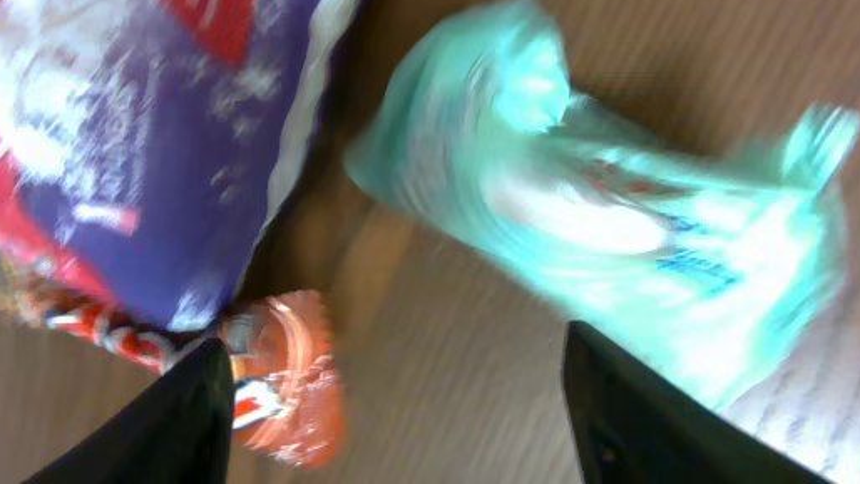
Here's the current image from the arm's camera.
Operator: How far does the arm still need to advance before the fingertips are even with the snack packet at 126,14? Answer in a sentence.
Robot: Ignoring sideways offset, the snack packet at 126,14 is ahead of the fingertips along the approach axis by 6.3cm.
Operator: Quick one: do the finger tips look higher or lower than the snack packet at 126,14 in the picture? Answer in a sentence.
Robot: The finger tips are lower in the picture.
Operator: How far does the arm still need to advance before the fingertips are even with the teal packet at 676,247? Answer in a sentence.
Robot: Ignoring sideways offset, the teal packet at 676,247 is ahead of the fingertips along the approach axis by 3.9cm.
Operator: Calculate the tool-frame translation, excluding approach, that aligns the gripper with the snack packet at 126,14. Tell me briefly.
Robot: Move the gripper 6.2cm left and 5.3cm up.
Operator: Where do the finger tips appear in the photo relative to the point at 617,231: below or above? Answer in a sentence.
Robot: The finger tips appear below the point at 617,231 in the photo.
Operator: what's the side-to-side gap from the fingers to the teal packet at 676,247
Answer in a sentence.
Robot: The horizontal offset in the image from the tool tip to the teal packet at 676,247 is 7.0cm right.
